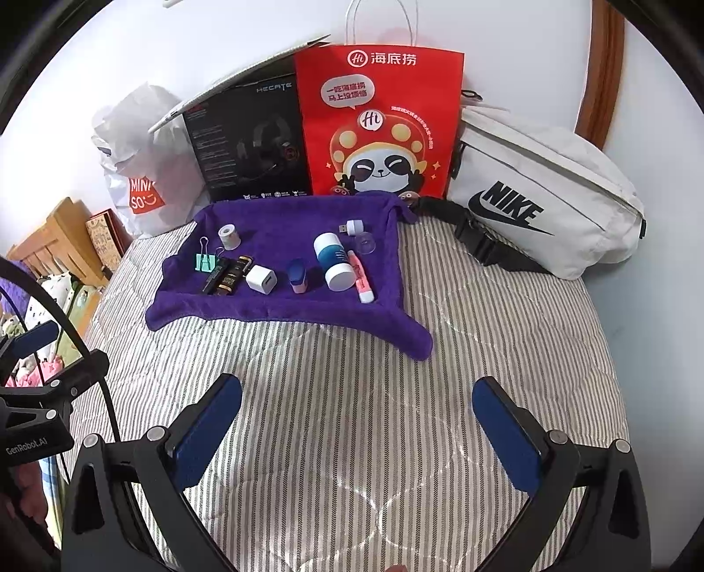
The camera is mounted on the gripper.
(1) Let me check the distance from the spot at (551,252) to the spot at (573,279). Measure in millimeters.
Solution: Around 75 mm
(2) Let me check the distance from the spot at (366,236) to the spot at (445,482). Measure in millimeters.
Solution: Around 314 mm
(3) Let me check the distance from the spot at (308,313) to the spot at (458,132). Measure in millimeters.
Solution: Around 345 mm
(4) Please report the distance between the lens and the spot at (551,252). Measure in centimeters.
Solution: Around 32.4 cm
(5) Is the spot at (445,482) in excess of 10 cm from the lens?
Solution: Yes
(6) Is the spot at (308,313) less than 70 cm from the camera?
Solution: Yes
